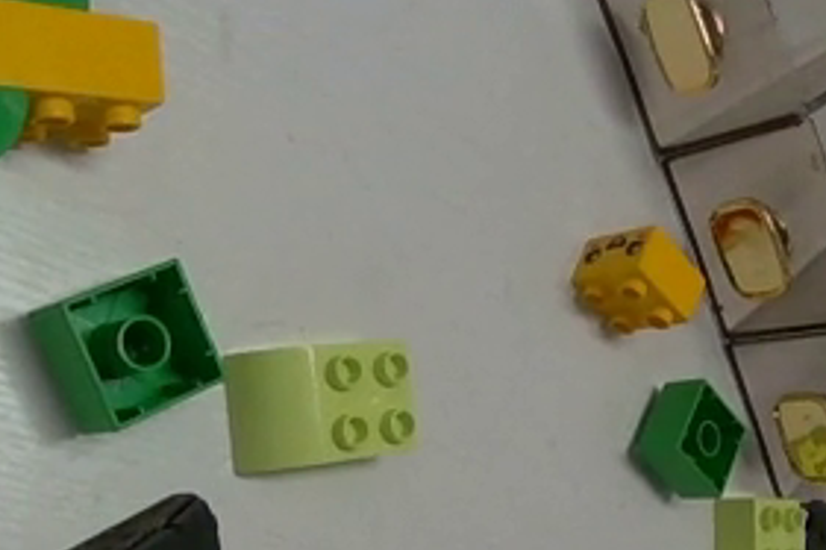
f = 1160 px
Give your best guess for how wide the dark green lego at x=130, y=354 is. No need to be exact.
35 millimetres
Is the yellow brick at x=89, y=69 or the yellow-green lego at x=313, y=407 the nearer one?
the yellow brick
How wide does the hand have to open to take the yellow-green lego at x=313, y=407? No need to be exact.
31 millimetres
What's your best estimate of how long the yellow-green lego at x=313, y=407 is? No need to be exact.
50 millimetres
